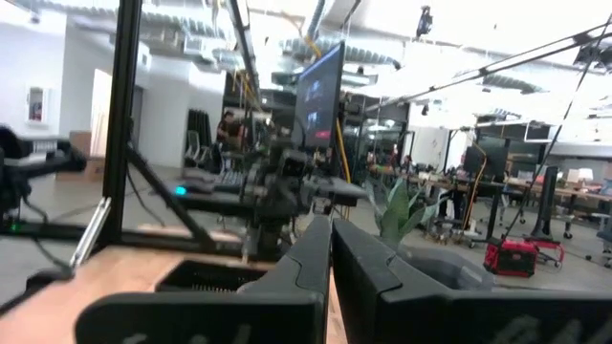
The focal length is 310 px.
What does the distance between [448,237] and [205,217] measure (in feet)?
12.329

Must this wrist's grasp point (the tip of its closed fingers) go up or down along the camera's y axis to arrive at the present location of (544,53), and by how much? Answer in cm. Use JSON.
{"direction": "up", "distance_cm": 119.0}

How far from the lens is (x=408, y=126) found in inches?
190.92

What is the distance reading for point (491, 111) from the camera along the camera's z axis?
15.252ft

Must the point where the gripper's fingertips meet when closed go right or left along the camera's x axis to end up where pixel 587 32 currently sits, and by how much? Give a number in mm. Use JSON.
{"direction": "right", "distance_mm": 2299}

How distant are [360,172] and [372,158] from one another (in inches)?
11.75

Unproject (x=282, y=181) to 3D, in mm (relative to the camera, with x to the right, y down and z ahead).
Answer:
(-41, 14, 593)

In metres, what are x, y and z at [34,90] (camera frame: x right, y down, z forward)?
(-3.705, -1.149, 4.223)

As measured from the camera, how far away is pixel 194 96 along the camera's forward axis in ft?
15.300

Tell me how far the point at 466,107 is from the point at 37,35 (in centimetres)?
623.5

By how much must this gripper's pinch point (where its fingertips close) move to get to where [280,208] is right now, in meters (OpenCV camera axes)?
(-0.055, 0.048, 0.481)

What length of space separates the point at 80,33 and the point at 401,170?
17.094 ft

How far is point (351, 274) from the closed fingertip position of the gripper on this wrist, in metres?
0.034

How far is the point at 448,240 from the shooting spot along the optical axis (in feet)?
13.147

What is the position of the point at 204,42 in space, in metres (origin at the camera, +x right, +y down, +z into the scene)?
(-1.499, -1.973, 4.635)

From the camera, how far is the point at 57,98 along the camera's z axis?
4321mm

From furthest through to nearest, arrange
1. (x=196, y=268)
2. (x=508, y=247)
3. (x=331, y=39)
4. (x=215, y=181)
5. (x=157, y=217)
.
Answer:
(x=331, y=39) → (x=508, y=247) → (x=215, y=181) → (x=157, y=217) → (x=196, y=268)

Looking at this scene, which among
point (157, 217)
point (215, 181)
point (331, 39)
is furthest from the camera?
point (331, 39)

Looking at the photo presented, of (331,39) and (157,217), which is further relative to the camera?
(331,39)

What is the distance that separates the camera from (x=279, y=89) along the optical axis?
15.448ft

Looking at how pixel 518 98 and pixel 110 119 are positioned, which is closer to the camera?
pixel 110 119

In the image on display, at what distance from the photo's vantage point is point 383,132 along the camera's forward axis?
4.882 m

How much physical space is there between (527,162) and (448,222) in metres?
1.661

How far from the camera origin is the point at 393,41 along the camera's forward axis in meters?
4.234

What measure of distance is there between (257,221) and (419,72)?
4.752 meters

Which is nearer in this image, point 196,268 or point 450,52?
point 196,268

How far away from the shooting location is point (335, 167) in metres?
1.600
